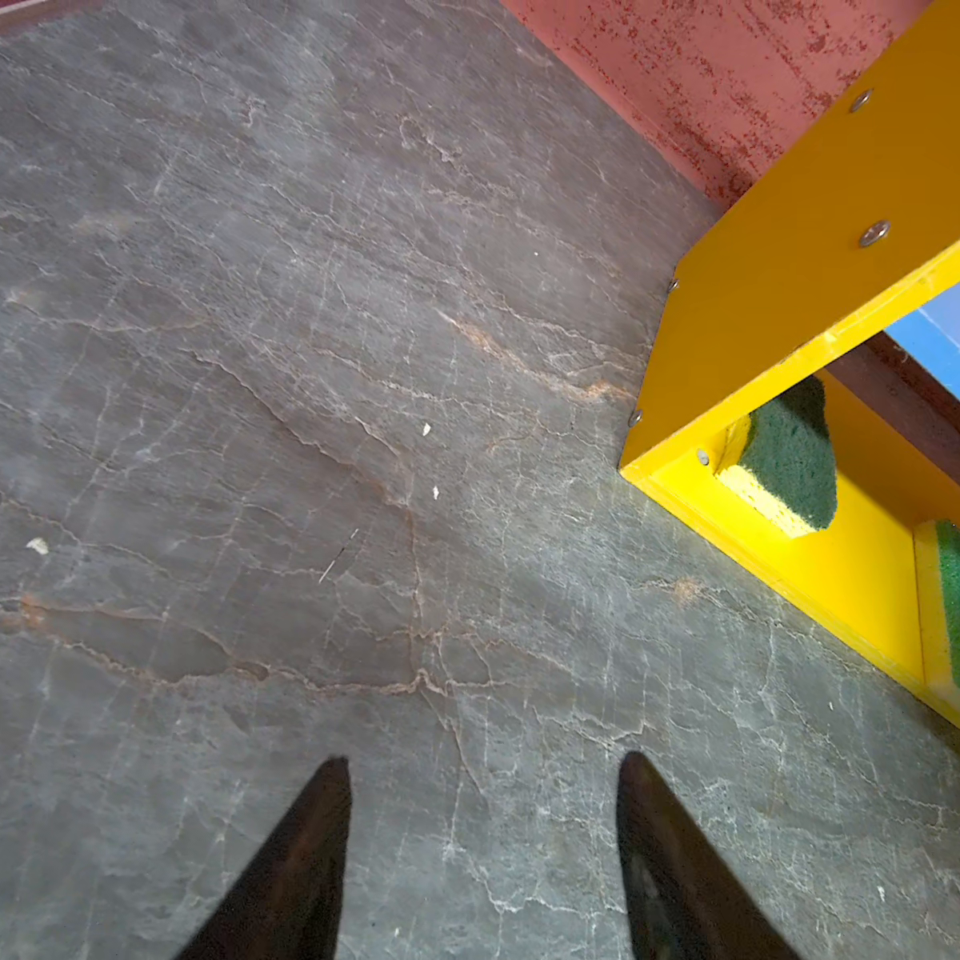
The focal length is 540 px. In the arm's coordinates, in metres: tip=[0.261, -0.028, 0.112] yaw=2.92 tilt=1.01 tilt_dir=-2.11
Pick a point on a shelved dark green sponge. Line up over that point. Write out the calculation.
Shelved dark green sponge: pixel (780, 458)
Going straight down, the gripper lands at: (333, 782)
Error right in the image ≈ 0.226 m
Error up in the image ≈ 0.151 m
Image right, in the arm's axes = (cos(yaw), sin(yaw)) = (cos(2.92), sin(2.92)) = (-0.976, 0.220)
Image up, in the arm's axes = (-sin(yaw), cos(yaw)) = (-0.220, -0.976)
Move = error right × image right + error up × image up = 0.226 × (-0.976, 0.220) + 0.151 × (-0.220, -0.976) = (-0.254, -0.098) m
New position = tip + move = (0.261, -0.028) + (-0.254, -0.098) = (0.007, -0.126) m
Length of the move = √((-0.254)² + (-0.098)²) = 0.272 m
Lined up to begin with (within 0.02 m)? 0.272 ≥ 0.02, so no
